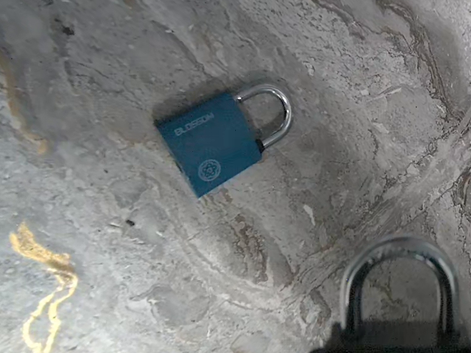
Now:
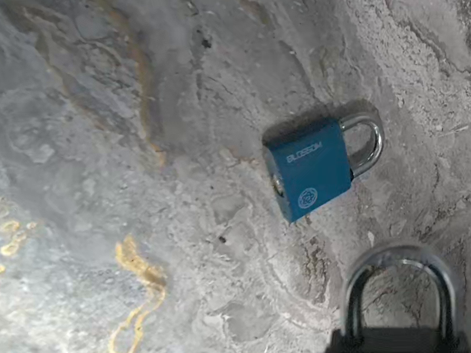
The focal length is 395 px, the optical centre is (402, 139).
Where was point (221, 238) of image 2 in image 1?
[129, 221]
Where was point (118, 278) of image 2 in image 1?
[19, 267]
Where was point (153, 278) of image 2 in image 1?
[60, 266]
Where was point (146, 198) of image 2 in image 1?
[33, 187]
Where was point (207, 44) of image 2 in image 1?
[69, 31]
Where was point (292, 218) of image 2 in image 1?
[200, 194]
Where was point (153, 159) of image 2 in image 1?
[33, 148]
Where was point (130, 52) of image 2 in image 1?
out of view
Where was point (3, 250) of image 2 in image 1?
out of view
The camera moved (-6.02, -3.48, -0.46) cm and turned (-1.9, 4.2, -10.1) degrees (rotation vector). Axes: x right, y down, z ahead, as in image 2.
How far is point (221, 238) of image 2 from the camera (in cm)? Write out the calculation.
Match in image 1: (129, 221)
Lens distortion: small, but non-square pixels can throw off triangulation
Depth ≈ 17.3 cm
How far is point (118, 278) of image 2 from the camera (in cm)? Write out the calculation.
Match in image 1: (19, 267)
Lens distortion: small, but non-square pixels can throw off triangulation
Depth ≈ 15.0 cm
